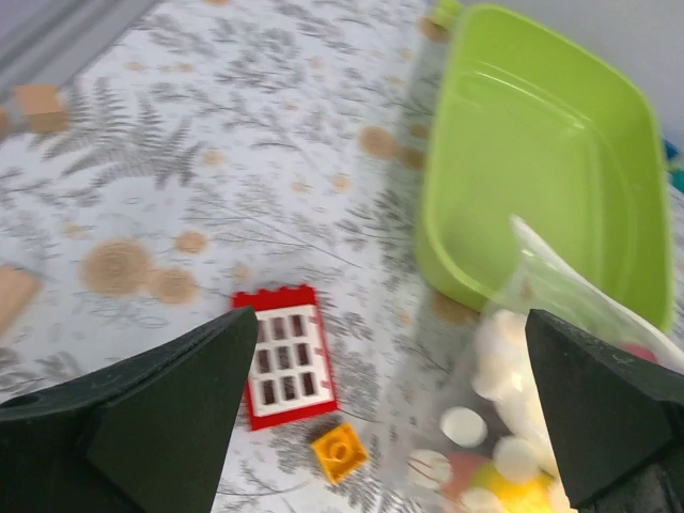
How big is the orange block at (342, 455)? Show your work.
True size ≈ 3.3 cm
Edges: (327, 432), (352, 471)
Apparent size = √((352 - 327)² + (471 - 432)²) = 46 px
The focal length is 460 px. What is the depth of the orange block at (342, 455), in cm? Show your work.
Distance from the camera = focal length × true size / apparent size = 460 × 3.3 / 46 = 33.0 cm
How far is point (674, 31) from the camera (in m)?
0.53
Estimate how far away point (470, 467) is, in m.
0.31
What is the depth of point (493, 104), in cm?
56.0
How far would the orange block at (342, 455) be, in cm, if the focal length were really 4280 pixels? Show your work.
Distance from the camera = focal length × true size / apparent size = 4280 × 3.3 / 46 = 307.0 cm
